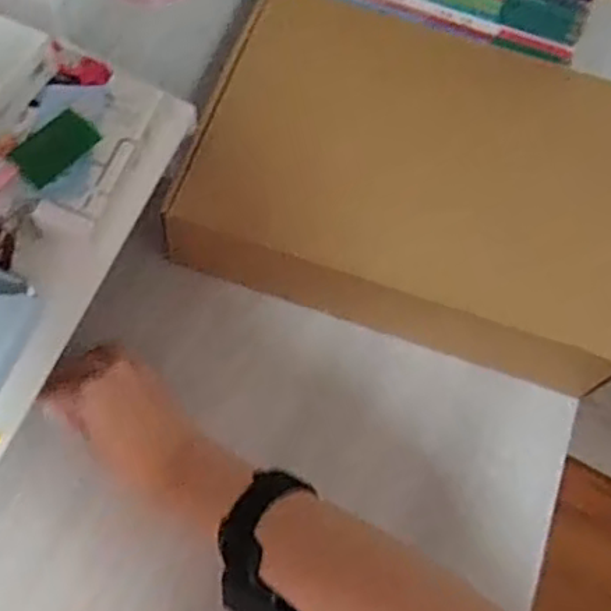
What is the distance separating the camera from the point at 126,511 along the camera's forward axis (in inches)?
22.02

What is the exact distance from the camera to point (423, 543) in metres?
0.607

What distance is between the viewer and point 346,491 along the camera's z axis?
0.622 metres

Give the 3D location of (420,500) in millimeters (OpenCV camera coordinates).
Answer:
(85, 144, 607)

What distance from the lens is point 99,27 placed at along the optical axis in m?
0.735

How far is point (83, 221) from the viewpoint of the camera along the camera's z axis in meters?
0.512

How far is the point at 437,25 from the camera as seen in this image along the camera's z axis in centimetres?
69.2

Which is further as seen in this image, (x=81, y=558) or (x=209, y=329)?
(x=209, y=329)

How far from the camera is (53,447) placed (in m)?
0.562

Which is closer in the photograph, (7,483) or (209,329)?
(7,483)

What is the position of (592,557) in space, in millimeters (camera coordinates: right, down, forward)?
(312, 273, 904)

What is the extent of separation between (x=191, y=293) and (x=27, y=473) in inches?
7.23

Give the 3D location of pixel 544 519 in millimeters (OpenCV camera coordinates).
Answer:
(179, 159, 617)

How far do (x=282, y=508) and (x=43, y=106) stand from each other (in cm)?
31.9

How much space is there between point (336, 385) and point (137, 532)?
0.184 m

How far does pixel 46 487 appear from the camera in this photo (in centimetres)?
56.0

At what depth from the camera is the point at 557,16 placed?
2.122ft

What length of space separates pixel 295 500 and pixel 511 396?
24.2 centimetres

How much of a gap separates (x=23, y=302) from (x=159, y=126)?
16.3 cm

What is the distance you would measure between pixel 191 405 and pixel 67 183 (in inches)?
8.38
